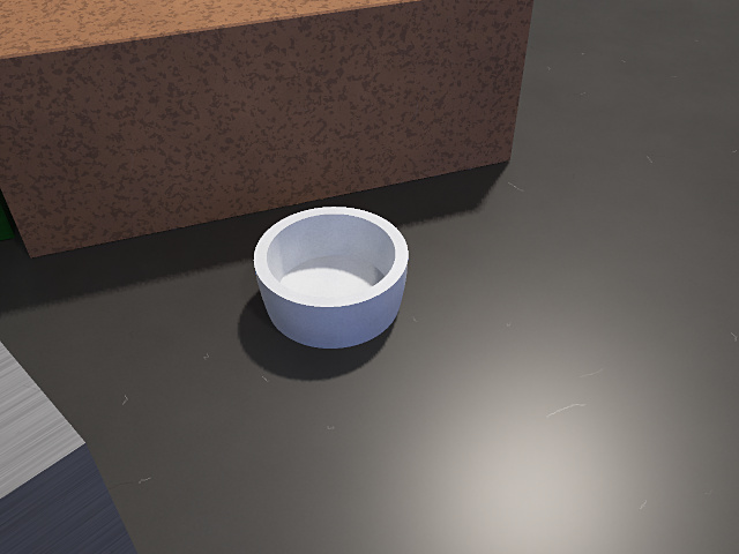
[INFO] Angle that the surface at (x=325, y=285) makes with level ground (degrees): 0 degrees
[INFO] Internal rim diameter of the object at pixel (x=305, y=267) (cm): 4.7 centimetres
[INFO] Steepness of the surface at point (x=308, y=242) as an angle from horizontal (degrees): 84 degrees
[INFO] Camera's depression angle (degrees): 42 degrees
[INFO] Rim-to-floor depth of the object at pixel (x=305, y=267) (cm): 2.0 centimetres
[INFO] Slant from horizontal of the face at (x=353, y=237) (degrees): 85 degrees
